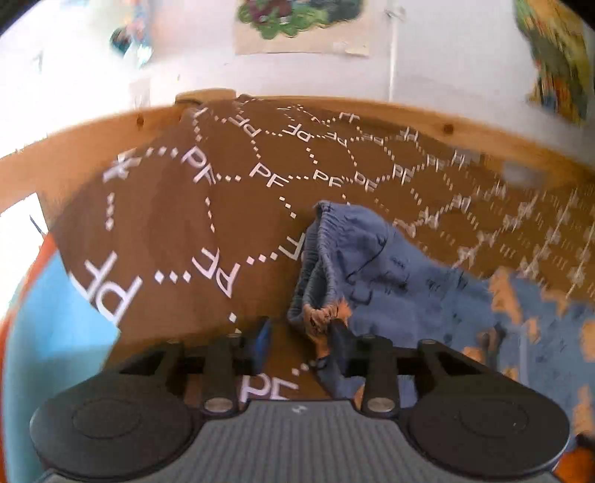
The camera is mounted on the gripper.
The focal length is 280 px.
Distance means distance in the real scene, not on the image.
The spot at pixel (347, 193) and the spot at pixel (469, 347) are 20 cm apart.
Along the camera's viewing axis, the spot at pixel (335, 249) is 18 cm out.
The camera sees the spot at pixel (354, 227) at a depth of 19 cm.
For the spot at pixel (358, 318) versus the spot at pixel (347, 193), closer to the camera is the spot at pixel (358, 318).
